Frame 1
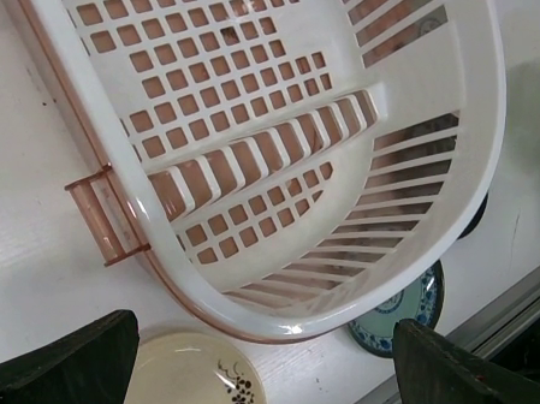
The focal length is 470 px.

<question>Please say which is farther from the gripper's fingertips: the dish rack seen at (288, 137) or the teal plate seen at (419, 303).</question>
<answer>teal plate</answer>
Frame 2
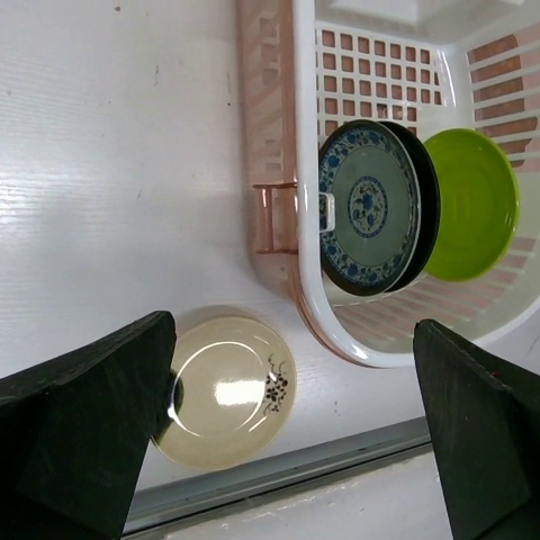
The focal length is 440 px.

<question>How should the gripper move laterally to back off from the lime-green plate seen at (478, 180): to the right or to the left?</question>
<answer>left</answer>
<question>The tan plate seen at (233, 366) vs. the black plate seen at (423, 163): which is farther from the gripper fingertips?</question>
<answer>tan plate</answer>
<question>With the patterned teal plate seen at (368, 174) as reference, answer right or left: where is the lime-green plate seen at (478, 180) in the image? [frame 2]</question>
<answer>right</answer>
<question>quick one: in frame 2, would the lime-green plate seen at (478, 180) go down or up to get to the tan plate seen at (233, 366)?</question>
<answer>down</answer>
